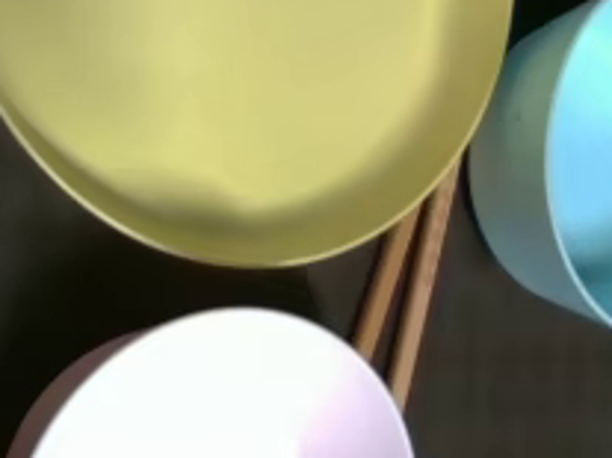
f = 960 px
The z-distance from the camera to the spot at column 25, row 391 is 0.255 m.
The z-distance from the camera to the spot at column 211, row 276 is 0.288 m.
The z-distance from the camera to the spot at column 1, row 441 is 0.252 m.
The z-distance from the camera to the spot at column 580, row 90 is 0.365 m.
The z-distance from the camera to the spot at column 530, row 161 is 0.305 m.
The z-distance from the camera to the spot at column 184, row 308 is 0.283 m.
